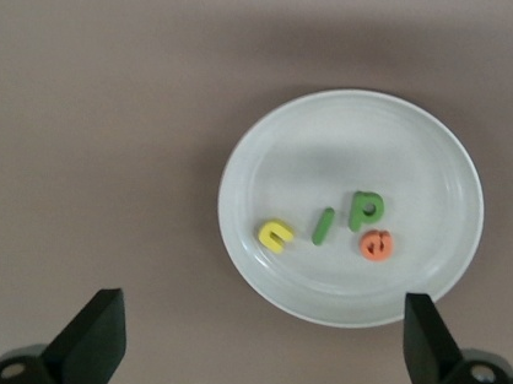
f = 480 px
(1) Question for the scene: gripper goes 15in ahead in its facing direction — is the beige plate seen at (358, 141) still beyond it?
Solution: Nope.
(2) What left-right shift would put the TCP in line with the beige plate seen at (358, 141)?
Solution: 0.058m to the right.
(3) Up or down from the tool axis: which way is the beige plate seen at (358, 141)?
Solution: Up.
